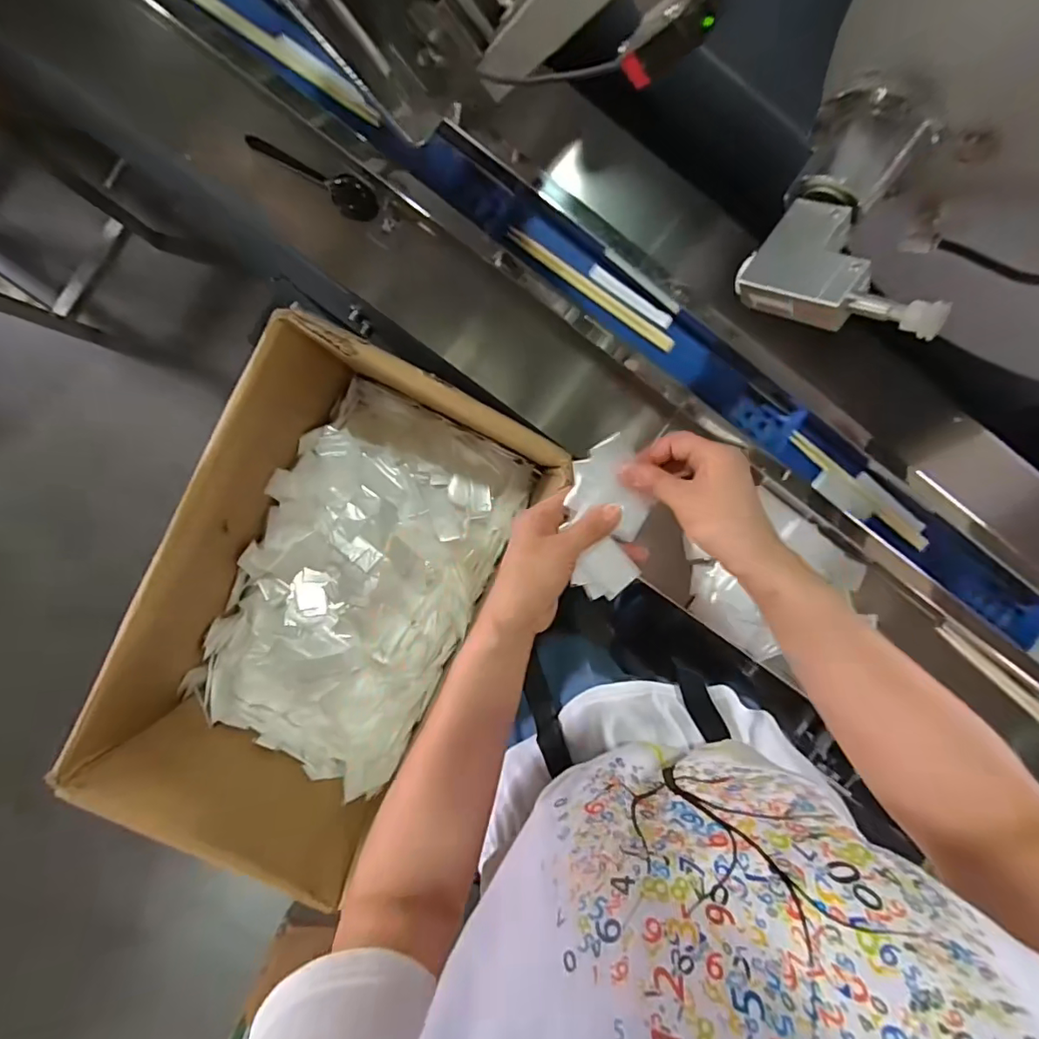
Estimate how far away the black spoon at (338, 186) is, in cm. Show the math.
Opposite edges: (253, 135), (373, 220)
Physical span across the line of sight ≈ 13.7 cm
Span in pixels = √((373 - 253)² + (220 - 135)²) = 147 px
Focal length ≈ 520 px
Depth = focal length · physical span / span in pixels = 520 · 13.7 / 147 = 48.5 cm
